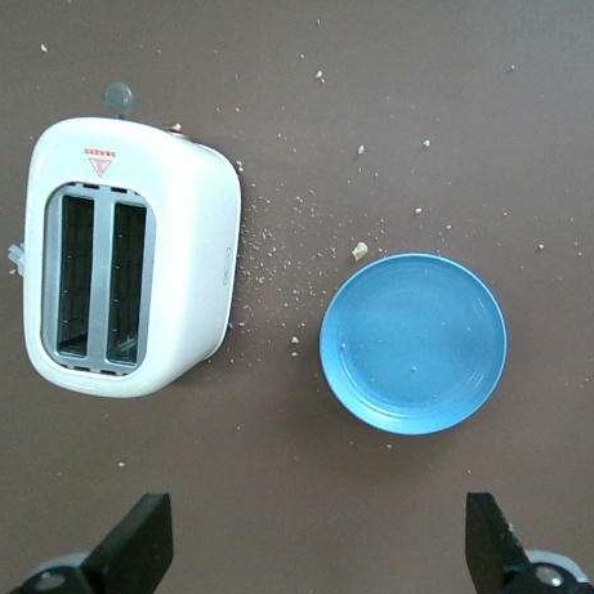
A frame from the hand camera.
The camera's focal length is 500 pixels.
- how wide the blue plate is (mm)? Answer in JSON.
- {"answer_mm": 197}
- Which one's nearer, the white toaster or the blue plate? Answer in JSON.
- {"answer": "white toaster"}
